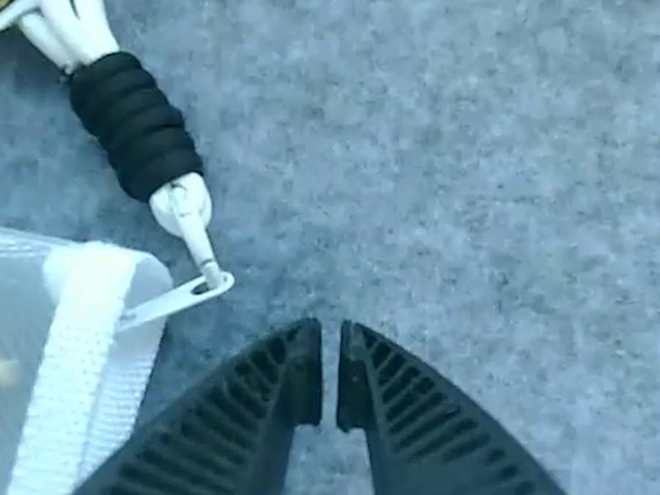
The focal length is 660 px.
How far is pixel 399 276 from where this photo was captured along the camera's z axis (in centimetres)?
14.0

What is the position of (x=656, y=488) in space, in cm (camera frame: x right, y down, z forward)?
(6.6, 4.9, 13.3)

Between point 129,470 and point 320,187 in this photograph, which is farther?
point 320,187

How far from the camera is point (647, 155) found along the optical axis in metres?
0.139

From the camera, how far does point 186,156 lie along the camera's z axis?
0.137m

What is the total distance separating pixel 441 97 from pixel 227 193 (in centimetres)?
5.2

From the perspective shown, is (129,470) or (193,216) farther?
(193,216)

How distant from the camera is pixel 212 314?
0.141m

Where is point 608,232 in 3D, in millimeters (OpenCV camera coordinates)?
(60, -3, 138)

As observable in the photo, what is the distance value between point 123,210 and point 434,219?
0.220 feet

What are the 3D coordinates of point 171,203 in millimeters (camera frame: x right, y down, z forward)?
(-32, -9, 136)

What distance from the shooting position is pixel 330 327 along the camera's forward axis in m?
0.140

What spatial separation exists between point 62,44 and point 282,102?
4.8cm

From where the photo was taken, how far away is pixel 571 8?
0.144 metres

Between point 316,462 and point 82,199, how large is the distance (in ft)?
0.244

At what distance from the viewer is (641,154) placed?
0.458 feet

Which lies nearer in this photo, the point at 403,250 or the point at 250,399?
the point at 250,399

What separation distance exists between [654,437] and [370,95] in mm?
93

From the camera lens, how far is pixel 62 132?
0.482ft

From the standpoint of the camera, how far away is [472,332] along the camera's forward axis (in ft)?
0.452

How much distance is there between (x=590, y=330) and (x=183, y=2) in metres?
0.115
